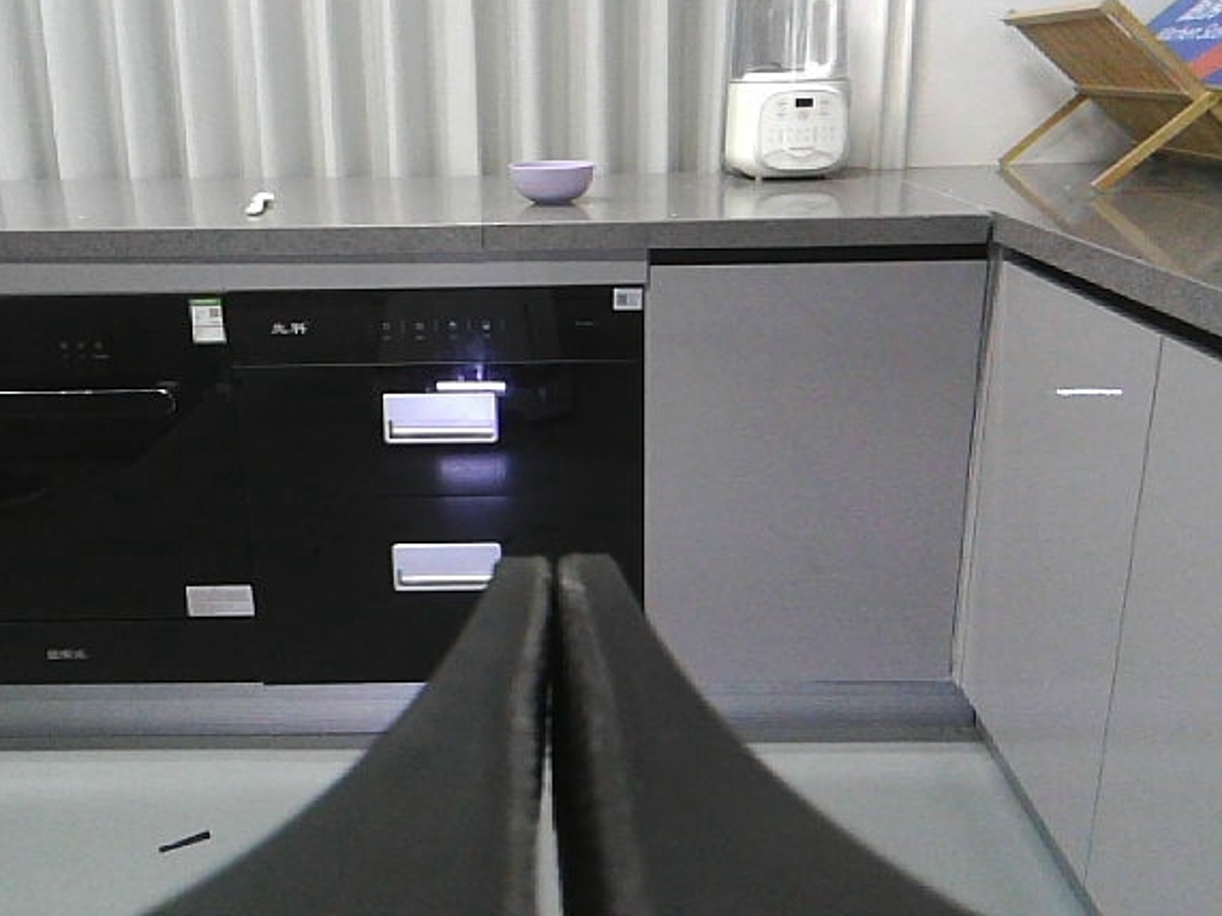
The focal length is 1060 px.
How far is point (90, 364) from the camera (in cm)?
149.0
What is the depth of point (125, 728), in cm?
167.6
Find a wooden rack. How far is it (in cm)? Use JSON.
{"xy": [1126, 93], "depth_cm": 168.1}
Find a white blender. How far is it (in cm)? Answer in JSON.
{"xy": [792, 69], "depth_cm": 182.6}
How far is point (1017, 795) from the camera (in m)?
1.507
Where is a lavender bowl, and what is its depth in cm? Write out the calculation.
Position in the image: (553, 180)
Opposite edges: (512, 182), (591, 182)
Size in the image = 591 - 512 = 79 px
True size ≈ 11.7 cm
Depth = focal length × true size / size in the image = 1060 × 11.7 / 79 = 157.0 cm
